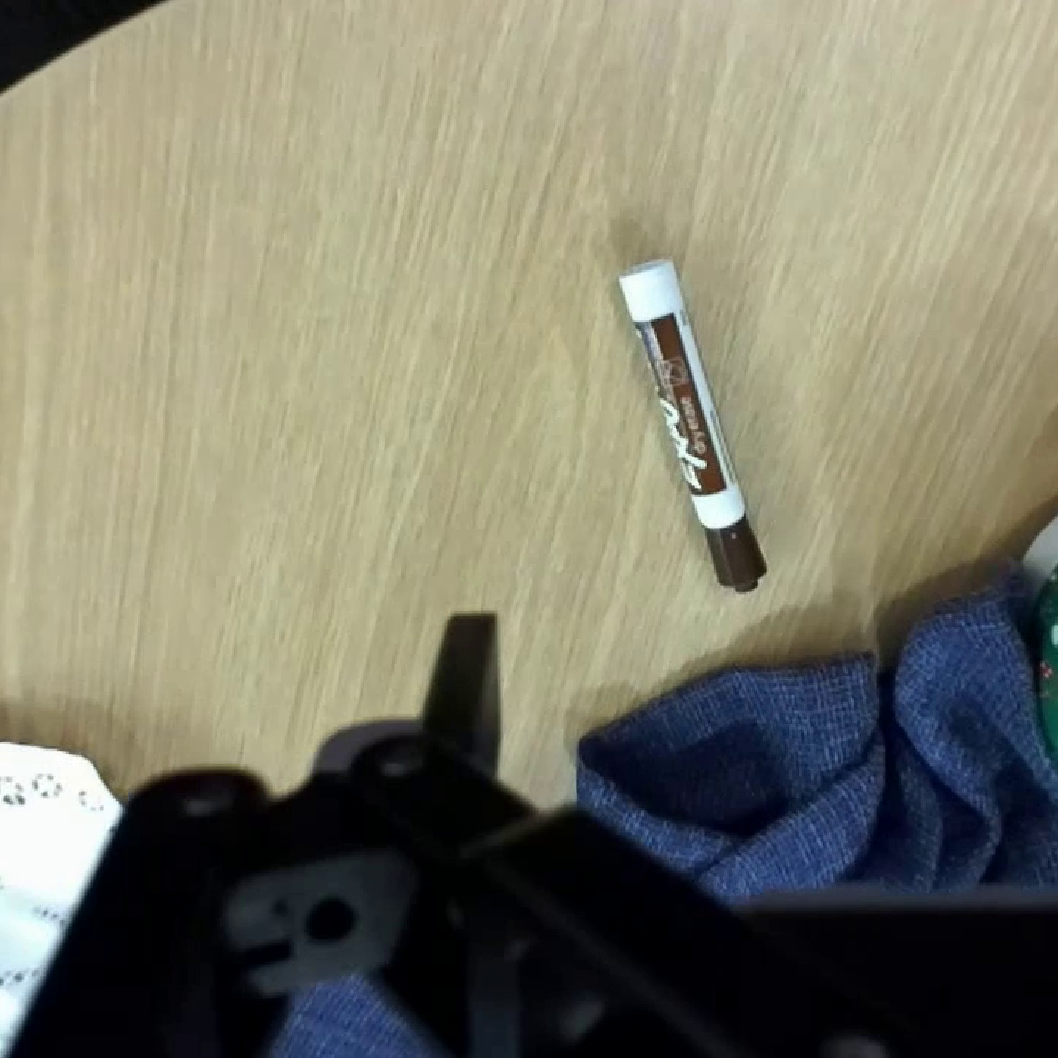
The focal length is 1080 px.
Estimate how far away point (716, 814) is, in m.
0.410
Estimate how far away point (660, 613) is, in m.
0.396
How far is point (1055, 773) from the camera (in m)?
0.347
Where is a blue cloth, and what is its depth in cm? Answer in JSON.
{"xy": [786, 783], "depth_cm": 39.4}
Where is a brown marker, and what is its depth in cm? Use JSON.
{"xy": [650, 284], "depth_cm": 34.0}
